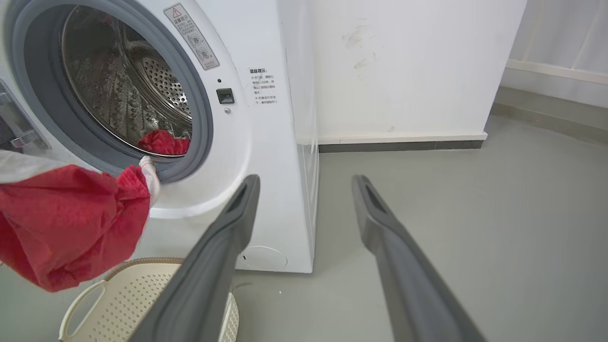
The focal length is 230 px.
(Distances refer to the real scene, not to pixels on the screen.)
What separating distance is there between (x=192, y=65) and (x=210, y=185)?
22.1 centimetres

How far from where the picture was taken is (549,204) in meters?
0.694

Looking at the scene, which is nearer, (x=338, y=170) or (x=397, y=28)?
(x=397, y=28)

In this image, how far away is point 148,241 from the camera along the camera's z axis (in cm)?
56.0

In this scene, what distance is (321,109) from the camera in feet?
3.101

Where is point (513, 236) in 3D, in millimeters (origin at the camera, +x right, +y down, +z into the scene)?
(589, 191, 626)

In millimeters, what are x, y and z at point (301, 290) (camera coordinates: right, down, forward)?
(-2, 306, 578)

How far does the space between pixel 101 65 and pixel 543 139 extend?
5.232ft

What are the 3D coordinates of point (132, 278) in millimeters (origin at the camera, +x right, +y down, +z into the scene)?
(-385, 252, 517)

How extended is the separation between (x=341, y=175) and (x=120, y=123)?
28.01 inches

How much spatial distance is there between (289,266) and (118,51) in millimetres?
746

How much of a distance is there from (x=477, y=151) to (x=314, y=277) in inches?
33.24

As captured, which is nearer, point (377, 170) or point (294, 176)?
point (294, 176)

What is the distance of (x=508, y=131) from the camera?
1.033 metres

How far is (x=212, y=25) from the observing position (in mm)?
275

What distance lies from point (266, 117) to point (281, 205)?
179mm

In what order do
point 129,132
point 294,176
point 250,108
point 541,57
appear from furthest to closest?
point 541,57 → point 129,132 → point 294,176 → point 250,108

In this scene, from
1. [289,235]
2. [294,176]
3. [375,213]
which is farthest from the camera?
[289,235]

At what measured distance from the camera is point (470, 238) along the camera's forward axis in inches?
25.18

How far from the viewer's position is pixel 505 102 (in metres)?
1.127

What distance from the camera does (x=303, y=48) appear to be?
0.468 metres

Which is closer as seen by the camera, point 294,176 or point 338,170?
point 294,176

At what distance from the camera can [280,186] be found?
413mm
